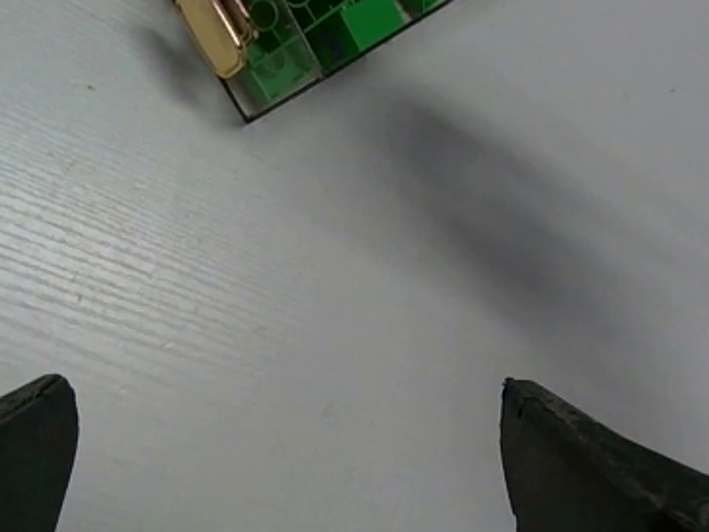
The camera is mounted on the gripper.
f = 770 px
the surface at (x=232, y=38) z distance from camera (cm)	29.5
depth reading for the surface at (x=620, y=499) (cm)	9.0
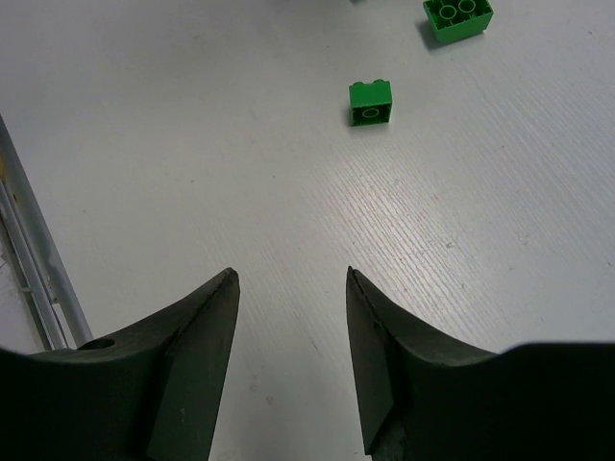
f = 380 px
the surface at (x=180, y=81) z distance from camera (cm)	34.8
depth reading for the surface at (x=285, y=360) (cm)	28.7
